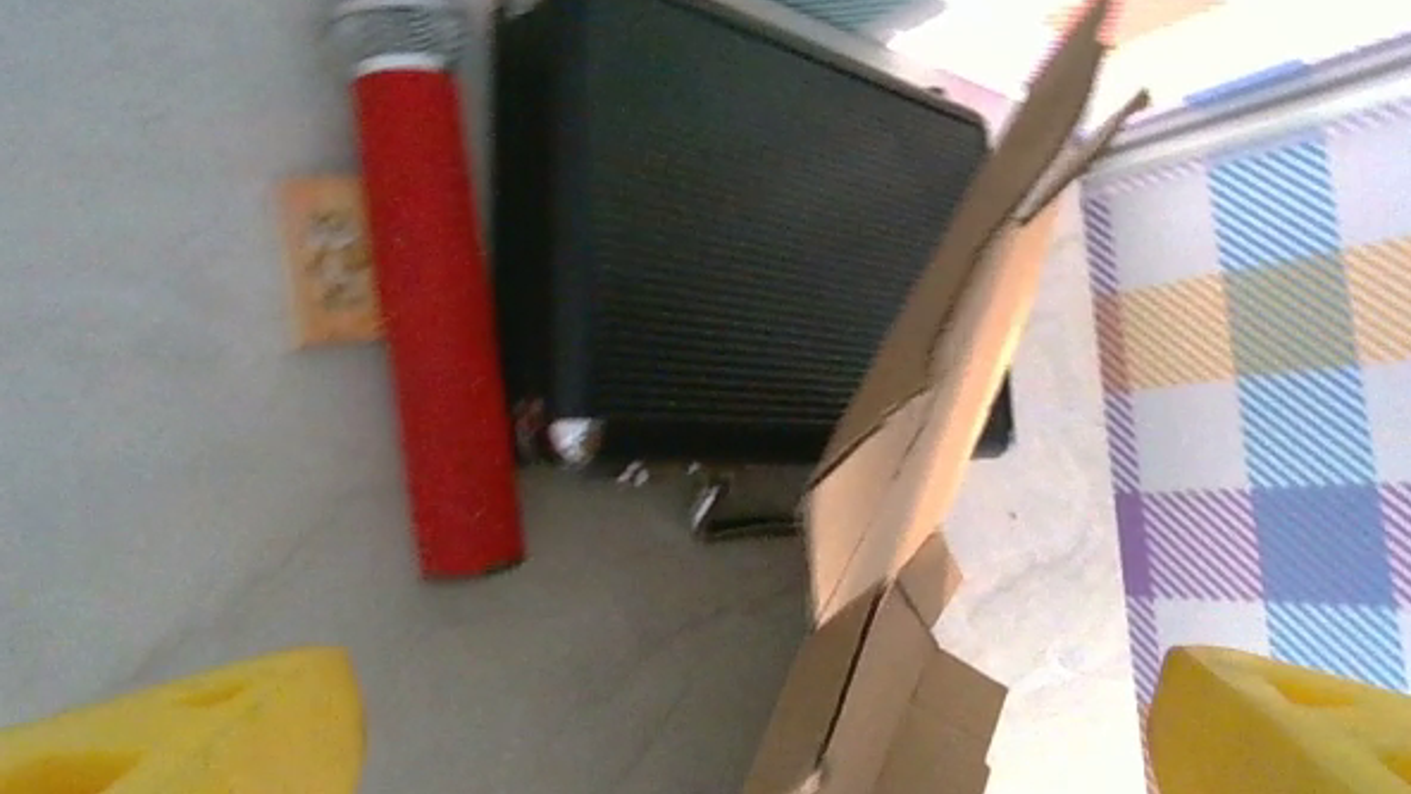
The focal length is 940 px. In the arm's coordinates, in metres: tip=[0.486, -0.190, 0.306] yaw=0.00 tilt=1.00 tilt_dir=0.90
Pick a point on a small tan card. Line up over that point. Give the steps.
Small tan card: pixel (322, 258)
Going straight down, the gripper lands at: (124, 633)
Error right in the image ≈ 0.039 m
Error up in the image ≈ 0.128 m
Image right, in the arm's axes = (cos(yaw), sin(yaw)) = (cos(0.00), sin(0.00)) = (1.000, 0.000)
Image up, in the arm's axes = (-sin(yaw), cos(yaw)) = (0.000, 1.000)
Move = error right × image right + error up × image up = 0.039 × (1.000, 0.000) + 0.128 × (0.000, 1.000) = (0.039, 0.128) m
Goal = tip + move = (0.486, -0.190) + (0.039, 0.128) = (0.525, -0.062) m
Distance to move = √(0.039² + 0.128²) = 0.134 m
Lined up to begin with (within 0.02 m)? 0.134 ≥ 0.02, so no
